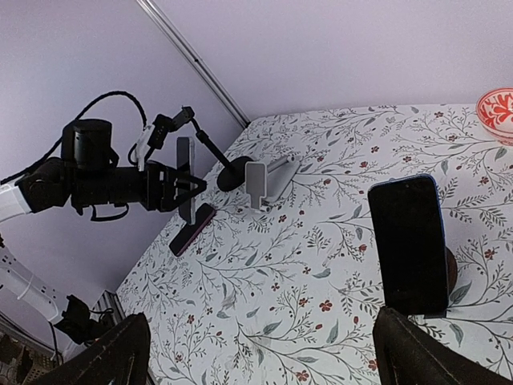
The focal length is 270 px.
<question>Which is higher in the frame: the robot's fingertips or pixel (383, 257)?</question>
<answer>In the frame, pixel (383, 257) appears higher than the robot's fingertips.</answer>
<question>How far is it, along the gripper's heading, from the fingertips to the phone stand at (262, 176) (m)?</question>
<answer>Something like 0.419 meters.</answer>
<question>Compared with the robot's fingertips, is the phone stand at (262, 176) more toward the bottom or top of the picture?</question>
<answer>The phone stand at (262, 176) is closer to the top edge than the robot's fingertips.</answer>
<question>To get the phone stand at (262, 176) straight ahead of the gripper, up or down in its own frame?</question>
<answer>Go down.</answer>
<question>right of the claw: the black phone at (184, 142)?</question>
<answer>No.</answer>
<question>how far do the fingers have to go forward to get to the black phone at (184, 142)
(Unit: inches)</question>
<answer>15.2 inches or so.</answer>
